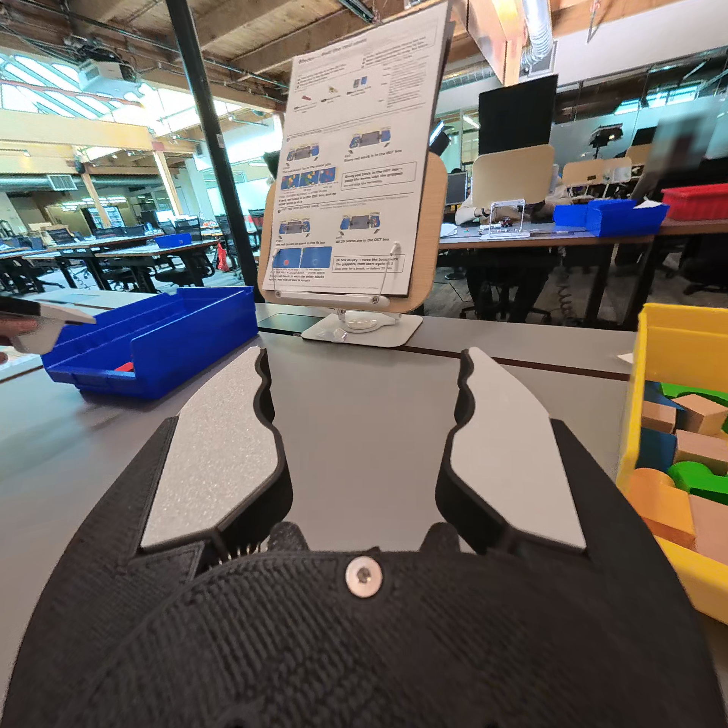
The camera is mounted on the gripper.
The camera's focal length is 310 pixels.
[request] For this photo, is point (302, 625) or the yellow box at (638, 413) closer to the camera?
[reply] Between point (302, 625) and the yellow box at (638, 413), the lens is nearest to point (302, 625).
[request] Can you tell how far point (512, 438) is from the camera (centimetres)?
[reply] The estimated depth of point (512, 438) from the camera is 8.0 cm.
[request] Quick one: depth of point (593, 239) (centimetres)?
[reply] The camera sees point (593, 239) at a depth of 127.8 cm.
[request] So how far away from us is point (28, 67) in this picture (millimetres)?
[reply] From where the picture was taken, point (28, 67) is about 4009 mm away.
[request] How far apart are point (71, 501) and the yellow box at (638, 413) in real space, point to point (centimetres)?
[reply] As the crow flies, point (71, 501) to the yellow box at (638, 413) is 48.9 cm.
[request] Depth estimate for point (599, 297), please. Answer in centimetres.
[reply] The z-distance from the camera to point (599, 297) is 166.6 cm.
